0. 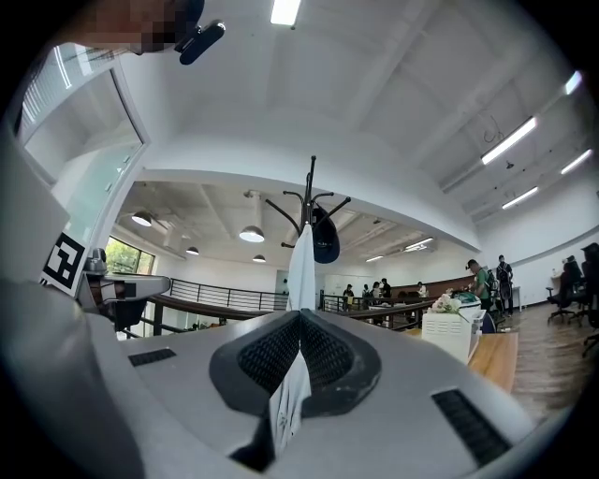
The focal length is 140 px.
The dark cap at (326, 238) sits 0.66 meters from the camera.
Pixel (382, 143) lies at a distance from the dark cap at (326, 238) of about 2.71 meters.
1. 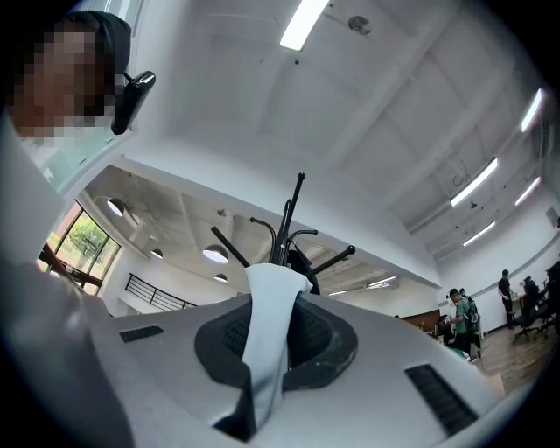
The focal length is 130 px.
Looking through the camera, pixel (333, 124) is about 1.70 meters away.
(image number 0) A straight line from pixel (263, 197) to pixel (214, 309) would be 3.51 meters long.
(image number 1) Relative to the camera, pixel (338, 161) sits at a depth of 2.05 meters.
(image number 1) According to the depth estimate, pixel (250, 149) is 1.61 meters from the camera.
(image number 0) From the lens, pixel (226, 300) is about 5.31 meters away.
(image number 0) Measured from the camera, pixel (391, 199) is 1.67 meters away.
